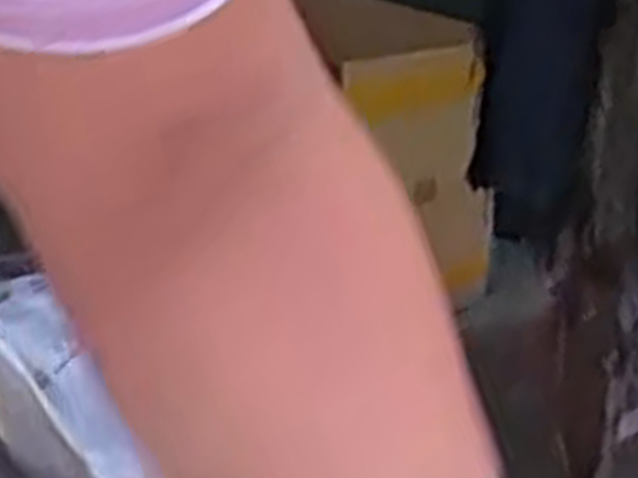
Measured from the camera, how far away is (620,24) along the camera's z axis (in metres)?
1.412

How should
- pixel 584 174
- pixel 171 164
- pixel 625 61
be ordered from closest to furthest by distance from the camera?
pixel 171 164 → pixel 625 61 → pixel 584 174

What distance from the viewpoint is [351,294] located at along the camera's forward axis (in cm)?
35.9

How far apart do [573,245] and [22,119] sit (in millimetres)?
1304

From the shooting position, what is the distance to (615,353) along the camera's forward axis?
154.0 centimetres

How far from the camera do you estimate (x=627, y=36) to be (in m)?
1.408

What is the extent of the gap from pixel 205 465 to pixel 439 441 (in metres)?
0.064

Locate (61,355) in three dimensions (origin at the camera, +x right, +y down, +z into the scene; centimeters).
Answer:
(-27.7, 12.5, 148.2)

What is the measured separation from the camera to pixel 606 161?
4.864 feet

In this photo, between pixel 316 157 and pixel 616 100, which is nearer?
pixel 316 157

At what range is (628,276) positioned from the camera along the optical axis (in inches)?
58.34

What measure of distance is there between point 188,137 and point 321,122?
0.036 m

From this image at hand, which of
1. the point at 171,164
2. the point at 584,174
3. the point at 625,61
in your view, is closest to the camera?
the point at 171,164

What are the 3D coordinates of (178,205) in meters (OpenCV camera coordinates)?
(-0.037, -0.009, 0.357)

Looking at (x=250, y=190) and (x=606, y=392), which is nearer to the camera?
(x=250, y=190)

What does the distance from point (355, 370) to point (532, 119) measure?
3.759 feet

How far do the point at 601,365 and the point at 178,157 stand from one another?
127.8cm

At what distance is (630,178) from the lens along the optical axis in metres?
1.426

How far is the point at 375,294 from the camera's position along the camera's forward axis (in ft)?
1.183

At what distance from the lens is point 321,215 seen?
1.179 ft

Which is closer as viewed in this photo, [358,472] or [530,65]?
[358,472]

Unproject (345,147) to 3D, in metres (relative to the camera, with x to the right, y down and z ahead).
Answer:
(0.007, -0.025, 0.366)

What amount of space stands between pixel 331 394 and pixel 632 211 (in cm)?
113.2
